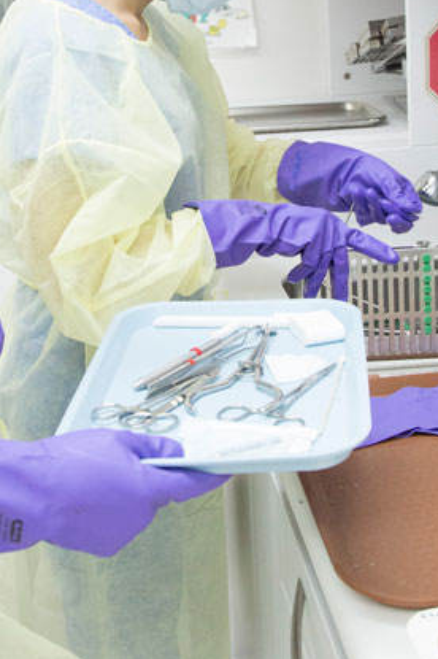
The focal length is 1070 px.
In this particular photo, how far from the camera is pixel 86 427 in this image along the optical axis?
1.00 m

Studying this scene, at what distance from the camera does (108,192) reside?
48.8 inches

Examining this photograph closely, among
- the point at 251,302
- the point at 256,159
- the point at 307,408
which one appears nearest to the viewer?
the point at 307,408

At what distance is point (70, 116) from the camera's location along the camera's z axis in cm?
125

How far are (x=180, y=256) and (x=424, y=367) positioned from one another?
38 cm

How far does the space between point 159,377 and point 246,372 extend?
88mm

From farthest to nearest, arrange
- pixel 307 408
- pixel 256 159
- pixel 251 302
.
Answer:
1. pixel 256 159
2. pixel 251 302
3. pixel 307 408

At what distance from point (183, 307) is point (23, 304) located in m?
0.33

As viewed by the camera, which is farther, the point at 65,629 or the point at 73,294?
the point at 65,629

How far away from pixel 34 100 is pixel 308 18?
1371 millimetres

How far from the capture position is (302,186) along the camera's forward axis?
1.72 metres

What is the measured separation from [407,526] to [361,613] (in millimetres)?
129

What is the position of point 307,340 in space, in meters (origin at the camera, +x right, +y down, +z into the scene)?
(0.09, 0.01, 1.14)

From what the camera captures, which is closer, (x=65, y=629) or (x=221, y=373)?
(x=221, y=373)

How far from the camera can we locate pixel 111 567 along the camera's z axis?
149 centimetres

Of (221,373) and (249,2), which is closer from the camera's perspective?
(221,373)

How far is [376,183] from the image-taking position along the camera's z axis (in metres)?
1.64

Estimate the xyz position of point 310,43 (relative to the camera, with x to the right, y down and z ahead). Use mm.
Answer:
(217, -675, 2502)

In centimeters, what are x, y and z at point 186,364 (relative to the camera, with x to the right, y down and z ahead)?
(-3, 3, 110)

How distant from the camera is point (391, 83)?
248 cm

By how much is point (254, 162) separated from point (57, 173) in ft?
1.97

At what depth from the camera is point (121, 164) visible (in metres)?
1.25

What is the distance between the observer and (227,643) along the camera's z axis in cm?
165
